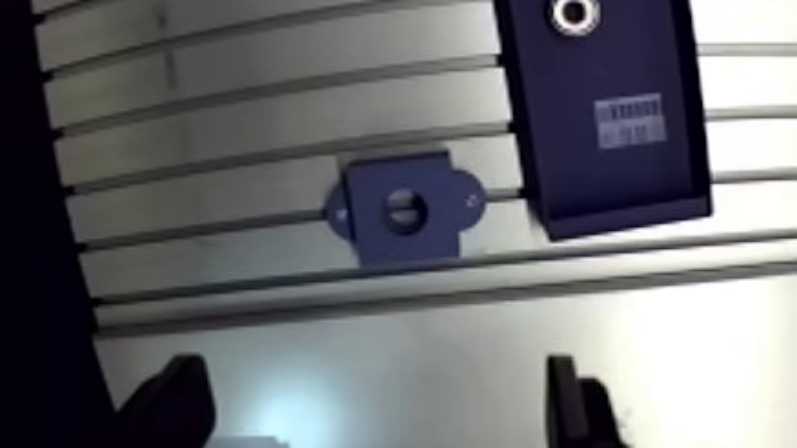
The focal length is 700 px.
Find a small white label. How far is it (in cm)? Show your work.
Location: (630, 119)
Edge pixels: (627, 96), (633, 145)
Size in pixels = sqrt((633 - 627)^2 + (145 - 96)^2) = 49 px
Physical size: about 3.6 cm
Depth = focal length * physical size / size in pixels = 700 * 3.6 / 49 = 51.4 cm
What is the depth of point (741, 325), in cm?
54.9
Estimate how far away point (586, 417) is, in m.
0.139
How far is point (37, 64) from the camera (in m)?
0.461
